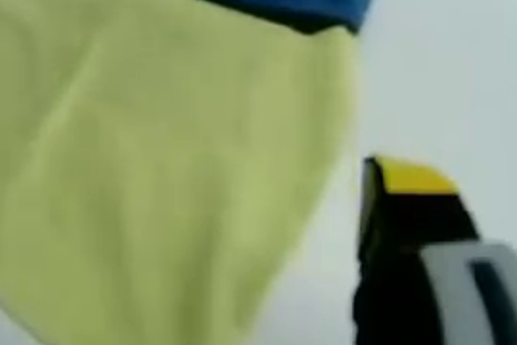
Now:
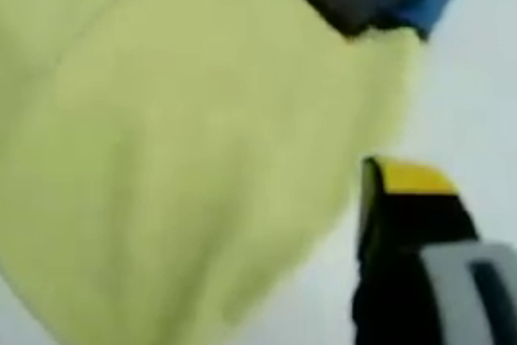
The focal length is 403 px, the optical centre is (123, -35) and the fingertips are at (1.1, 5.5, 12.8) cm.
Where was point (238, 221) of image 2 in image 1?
[222, 235]
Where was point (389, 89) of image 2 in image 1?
[332, 85]
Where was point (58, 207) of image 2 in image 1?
[58, 255]
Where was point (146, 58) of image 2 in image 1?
[109, 109]
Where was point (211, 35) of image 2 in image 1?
[161, 76]
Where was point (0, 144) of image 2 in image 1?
out of view
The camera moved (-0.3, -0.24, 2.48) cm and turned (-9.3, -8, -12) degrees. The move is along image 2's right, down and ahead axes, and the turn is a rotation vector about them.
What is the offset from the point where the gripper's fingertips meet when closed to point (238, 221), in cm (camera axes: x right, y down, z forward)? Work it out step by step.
Match in image 1: (222, 235)
Lens distortion: too large to triangulate
Estimated depth ~ 13.8 cm
Right of the camera ~ 4.7 cm
Down from the camera ~ 10.6 cm
From the fingertips = (right, down, depth) - fingertips = (4.7, 10.6, 13.8) - (1.1, 5.5, 12.8) = (3.6, 5.1, 1.0) cm
Between the fingers? no
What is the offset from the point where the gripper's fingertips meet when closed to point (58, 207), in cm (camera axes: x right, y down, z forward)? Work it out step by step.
Match in image 1: (58, 255)
Lens distortion: too large to triangulate
Estimated depth ~ 15.0 cm
Right of the camera ~ -2.8 cm
Down from the camera ~ 10.4 cm
From the fingertips = (right, down, depth) - fingertips = (-2.8, 10.4, 15.0) - (1.1, 5.5, 12.8) = (-3.9, 4.9, 2.2) cm
Between the fingers? no
